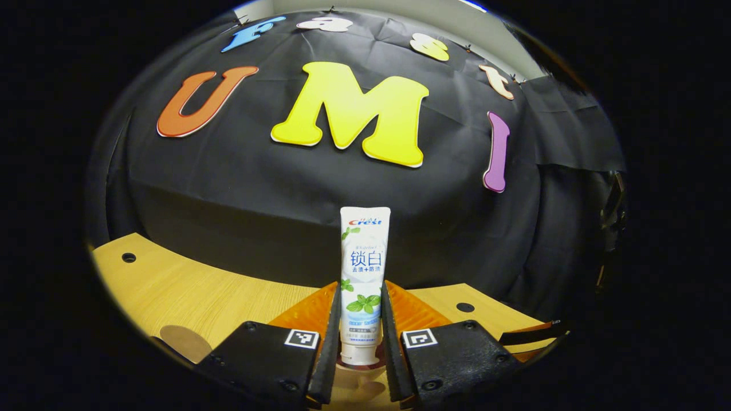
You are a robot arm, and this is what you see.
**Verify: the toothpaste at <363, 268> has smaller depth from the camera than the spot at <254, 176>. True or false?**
True

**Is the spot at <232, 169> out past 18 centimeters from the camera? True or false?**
True

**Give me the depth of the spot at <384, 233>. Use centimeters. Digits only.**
12.5

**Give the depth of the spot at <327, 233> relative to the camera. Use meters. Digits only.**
0.368

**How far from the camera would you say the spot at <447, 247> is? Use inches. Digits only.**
18.2

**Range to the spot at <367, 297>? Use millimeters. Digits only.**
109

